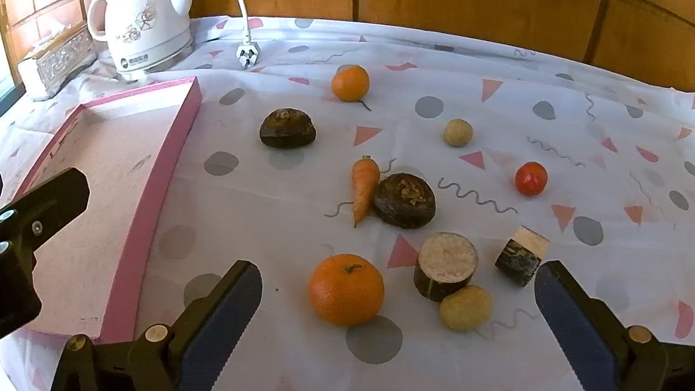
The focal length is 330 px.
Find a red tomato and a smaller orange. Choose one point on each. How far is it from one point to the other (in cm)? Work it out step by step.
Red tomato: pixel (531, 178), depth ≈ 25.0 cm
Smaller orange: pixel (350, 83), depth ≈ 33.2 cm
Difference across the image ≈ 18.0 cm
Depth difference = 33.2 − 25.0 = 8.2 cm
Distance = √(difference across the image² + depth difference²) = √(18.0² + 8.2²) = 19.8 cm
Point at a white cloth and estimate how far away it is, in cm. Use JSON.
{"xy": [652, 277], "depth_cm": 19.2}
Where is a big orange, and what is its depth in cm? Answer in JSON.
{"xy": [345, 289], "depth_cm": 15.1}
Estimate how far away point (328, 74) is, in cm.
36.7
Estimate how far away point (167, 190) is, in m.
0.217
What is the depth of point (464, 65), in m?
0.427
